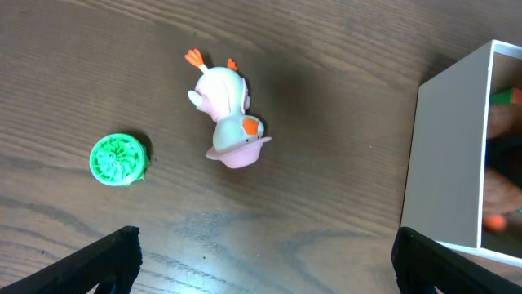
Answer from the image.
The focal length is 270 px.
With a horizontal ruler's zero at the left edge of the photo, which has the smaller reading, the green ridged disc or the pink-and-white duck toy?
the green ridged disc
Starting at the green ridged disc in the picture, which horizontal direction leads away from the pink-and-white duck toy, right or left?
left
Suppose the wrist-camera picture is spun 180 degrees. Of the green ridged disc or the pink-and-white duck toy, which ends up closer to the image's bottom?
the pink-and-white duck toy
